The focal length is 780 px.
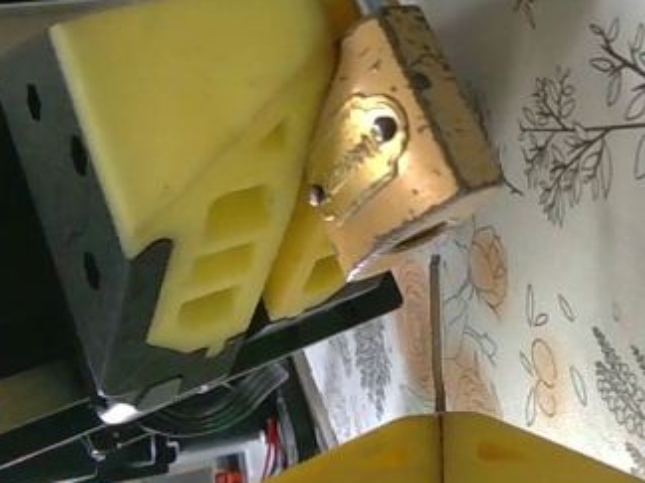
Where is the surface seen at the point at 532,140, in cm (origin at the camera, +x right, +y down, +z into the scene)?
(3.5, -1.7, 12.6)

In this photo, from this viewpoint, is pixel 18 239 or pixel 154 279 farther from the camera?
pixel 18 239

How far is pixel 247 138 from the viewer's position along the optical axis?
0.326 feet

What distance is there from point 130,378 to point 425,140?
0.222 ft

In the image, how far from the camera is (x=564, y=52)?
0.11 meters

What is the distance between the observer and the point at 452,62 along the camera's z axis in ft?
0.52

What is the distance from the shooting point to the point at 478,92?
0.483ft

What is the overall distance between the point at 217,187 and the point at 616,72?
0.181ft

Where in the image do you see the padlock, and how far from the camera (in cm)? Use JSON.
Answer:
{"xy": [415, 148], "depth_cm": 9.0}

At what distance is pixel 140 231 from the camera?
0.341 ft

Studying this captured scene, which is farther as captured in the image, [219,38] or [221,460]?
[221,460]

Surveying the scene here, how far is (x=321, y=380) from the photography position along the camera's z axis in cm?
37.0

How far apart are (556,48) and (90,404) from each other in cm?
10.8

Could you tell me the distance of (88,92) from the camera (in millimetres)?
106

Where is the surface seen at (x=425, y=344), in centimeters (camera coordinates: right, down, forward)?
(2.7, 2.7, 20.4)

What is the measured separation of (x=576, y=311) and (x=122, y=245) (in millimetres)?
67

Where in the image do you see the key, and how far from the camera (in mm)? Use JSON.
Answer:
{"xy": [436, 340], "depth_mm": 187}

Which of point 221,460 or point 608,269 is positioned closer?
point 608,269

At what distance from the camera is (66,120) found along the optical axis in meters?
0.11
